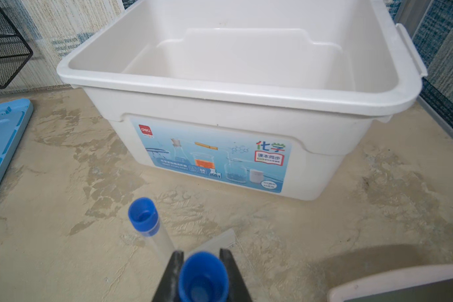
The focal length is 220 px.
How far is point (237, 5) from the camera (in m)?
0.34
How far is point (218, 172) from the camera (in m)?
0.29
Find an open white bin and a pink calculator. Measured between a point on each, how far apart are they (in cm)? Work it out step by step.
Open white bin: pixel (230, 95), depth ≈ 17.3 cm
Pink calculator: pixel (402, 301), depth ≈ 18.4 cm
Difference across the image ≈ 21.2 cm
Depth difference = 18.4 - 17.3 = 1.1 cm
Straight-line distance = sqrt(difference across the image^2 + depth difference^2) = sqrt(21.2^2 + 1.1^2) = 21.2 cm
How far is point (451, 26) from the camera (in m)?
0.37
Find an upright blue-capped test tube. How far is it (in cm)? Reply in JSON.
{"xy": [203, 283], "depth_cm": 7.3}
